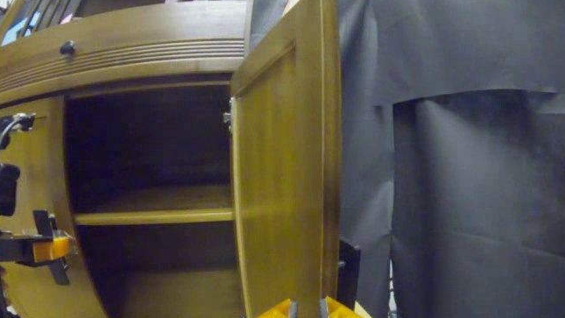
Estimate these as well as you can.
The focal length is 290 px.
Input: Distance between point (179, 311) and point (213, 286) please
I need it in centimeters.
Output: approximately 12.1 cm
Input: Distance between point (263, 111) and point (189, 24) please
I need it in centimeters.
Output: approximately 24.7 cm
Input: Distance between point (115, 130) and point (240, 140) please
I need it in centimeters.
Output: approximately 47.8 cm
Input: depth from camera for point (213, 286)
I need it in centimeters.
Output: approximately 56.9 cm
Input: Find the distance between point (240, 140) and the camera. I need it in centimeters.
Output: approximately 26.8 cm
Input: Tell me which of point (179, 311) and point (115, 130) is more distant from the lens.
Output: point (115, 130)
Input: is point (263, 111) behind point (316, 93) depth-wise
Yes or no?
Output: yes
